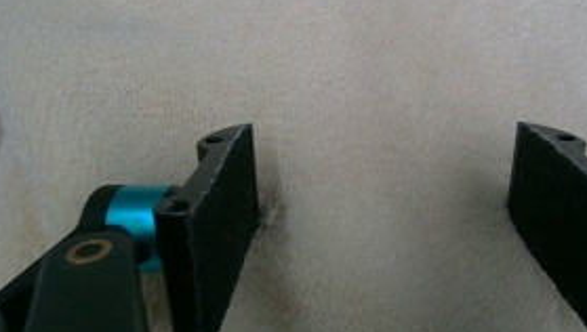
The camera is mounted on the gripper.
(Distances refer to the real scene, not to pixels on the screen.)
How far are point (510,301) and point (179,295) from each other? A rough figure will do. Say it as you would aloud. Four inches
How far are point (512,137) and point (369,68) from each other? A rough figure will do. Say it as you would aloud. Two inches
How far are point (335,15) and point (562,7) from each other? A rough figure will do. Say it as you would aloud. Three inches
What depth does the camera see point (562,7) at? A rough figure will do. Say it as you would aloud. Six inches
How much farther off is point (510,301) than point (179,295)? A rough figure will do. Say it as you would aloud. Two inches
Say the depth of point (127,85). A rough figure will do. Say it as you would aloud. Six inches
